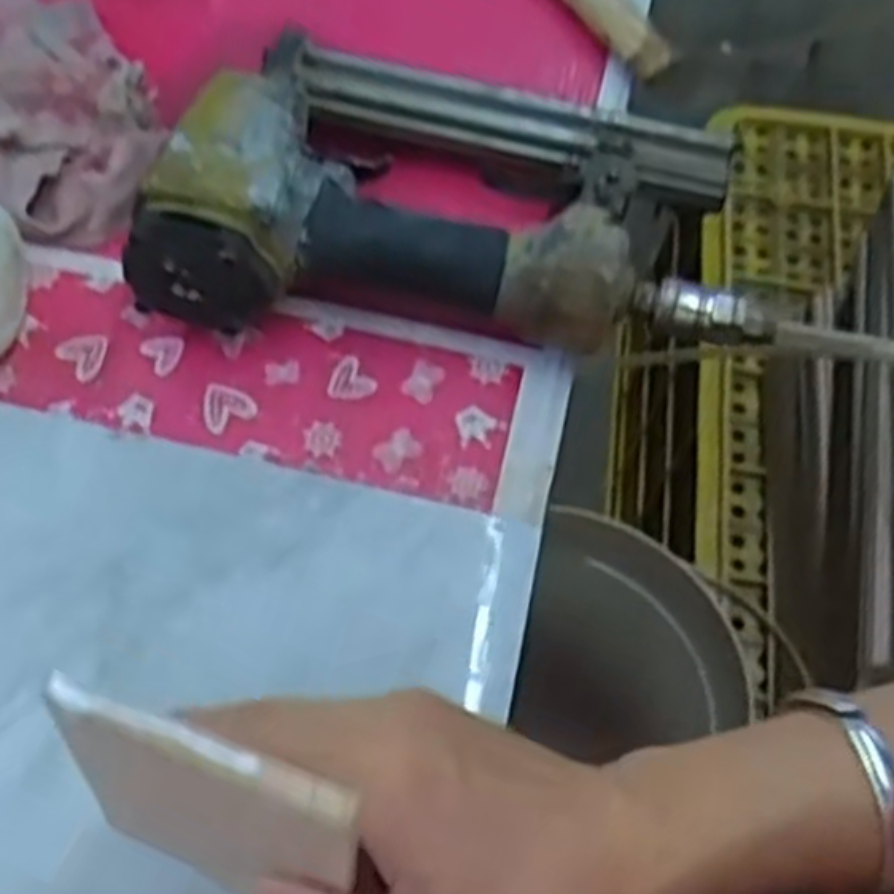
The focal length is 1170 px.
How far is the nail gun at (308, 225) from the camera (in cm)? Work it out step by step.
Edges: (123, 271), (753, 309)
Real size: about 26.6 cm
Size in the image = sqrt((753 - 123)^2 + (309 - 271)^2) = 631 px
Distance = focal length * real size / size in the image = 1170 * 26.6 / 631 = 49.3 cm
